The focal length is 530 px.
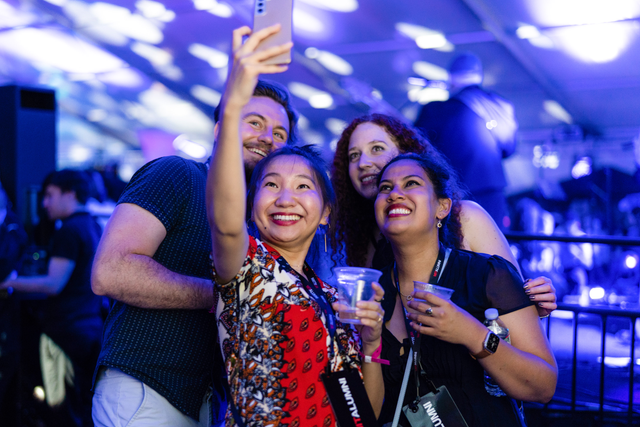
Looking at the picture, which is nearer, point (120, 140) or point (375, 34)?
point (375, 34)

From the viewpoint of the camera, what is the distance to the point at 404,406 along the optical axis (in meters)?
1.91

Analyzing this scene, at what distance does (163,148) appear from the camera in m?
12.8

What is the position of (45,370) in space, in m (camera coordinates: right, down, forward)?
(-2.38, 1.37, 4.57)

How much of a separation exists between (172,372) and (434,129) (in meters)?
2.86

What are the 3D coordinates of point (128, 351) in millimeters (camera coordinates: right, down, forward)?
(-678, 490, 1865)

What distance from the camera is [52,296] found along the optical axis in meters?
4.37

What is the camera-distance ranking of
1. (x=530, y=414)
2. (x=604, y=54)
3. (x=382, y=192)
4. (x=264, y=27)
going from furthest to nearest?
(x=604, y=54) → (x=530, y=414) → (x=382, y=192) → (x=264, y=27)

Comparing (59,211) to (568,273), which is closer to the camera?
(59,211)

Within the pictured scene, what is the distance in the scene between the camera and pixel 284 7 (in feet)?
4.57

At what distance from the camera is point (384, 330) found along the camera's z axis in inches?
79.6

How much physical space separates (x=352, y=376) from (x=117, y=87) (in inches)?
513

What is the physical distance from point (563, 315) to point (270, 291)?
23.7 ft

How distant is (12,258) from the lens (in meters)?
4.10

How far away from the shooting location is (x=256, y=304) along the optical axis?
158cm

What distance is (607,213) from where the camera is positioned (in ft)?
34.1

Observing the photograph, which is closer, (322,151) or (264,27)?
(264,27)

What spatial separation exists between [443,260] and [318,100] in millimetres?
10193

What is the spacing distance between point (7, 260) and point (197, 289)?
9.70 ft

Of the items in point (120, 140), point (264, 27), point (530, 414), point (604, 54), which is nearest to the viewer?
point (264, 27)

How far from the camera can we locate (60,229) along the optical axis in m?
4.29

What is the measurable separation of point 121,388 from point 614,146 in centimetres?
1129

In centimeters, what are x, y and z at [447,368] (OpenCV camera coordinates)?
(47, 57, 195)
